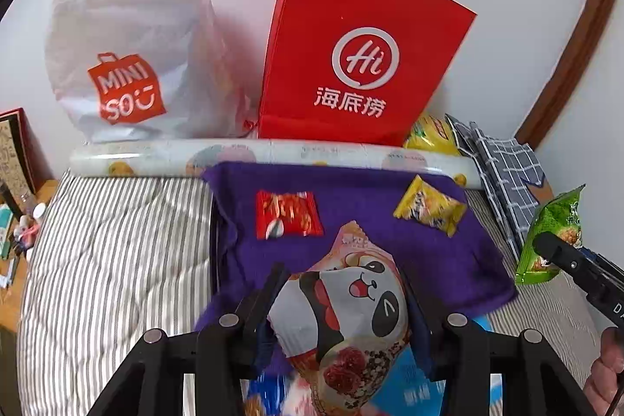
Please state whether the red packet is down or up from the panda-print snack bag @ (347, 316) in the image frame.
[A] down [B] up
B
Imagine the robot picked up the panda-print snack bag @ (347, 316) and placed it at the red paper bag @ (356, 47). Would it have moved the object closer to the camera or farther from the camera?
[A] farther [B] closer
A
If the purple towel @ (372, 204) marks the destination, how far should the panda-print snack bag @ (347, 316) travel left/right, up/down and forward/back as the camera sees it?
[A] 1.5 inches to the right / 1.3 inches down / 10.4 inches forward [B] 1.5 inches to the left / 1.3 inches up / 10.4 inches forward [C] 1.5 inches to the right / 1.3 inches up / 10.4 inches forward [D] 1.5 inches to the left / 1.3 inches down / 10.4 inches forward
C
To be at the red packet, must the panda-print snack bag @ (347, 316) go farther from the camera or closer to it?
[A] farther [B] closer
A
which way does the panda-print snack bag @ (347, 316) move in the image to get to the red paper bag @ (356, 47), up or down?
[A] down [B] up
B
